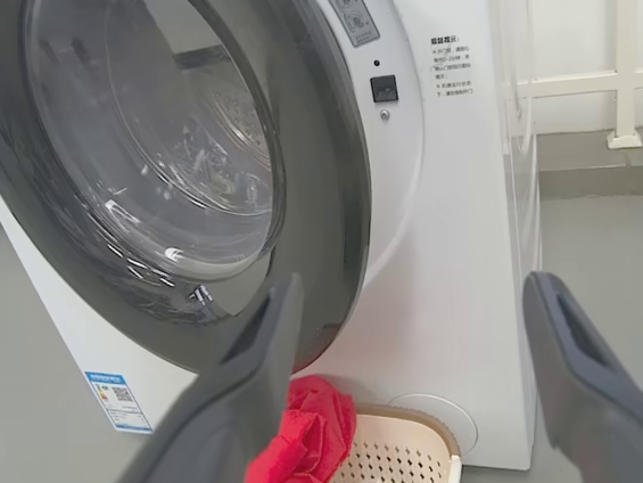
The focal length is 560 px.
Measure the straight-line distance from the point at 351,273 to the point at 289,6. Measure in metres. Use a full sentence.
In the real scene, the point at 351,273 and the point at 289,6 are separated by 0.185 m, point to point.
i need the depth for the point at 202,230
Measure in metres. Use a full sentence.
The point at 202,230 is at a depth of 0.593 m.
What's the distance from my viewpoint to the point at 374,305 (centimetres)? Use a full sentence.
The distance from the camera to the point at 374,305 is 52.4 cm.
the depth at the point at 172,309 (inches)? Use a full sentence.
Measured from the camera, the point at 172,309 is 22.5 in away.
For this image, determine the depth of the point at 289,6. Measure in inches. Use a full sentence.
The estimated depth of the point at 289,6 from the camera is 12.9 in.
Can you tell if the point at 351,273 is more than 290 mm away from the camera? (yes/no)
Yes
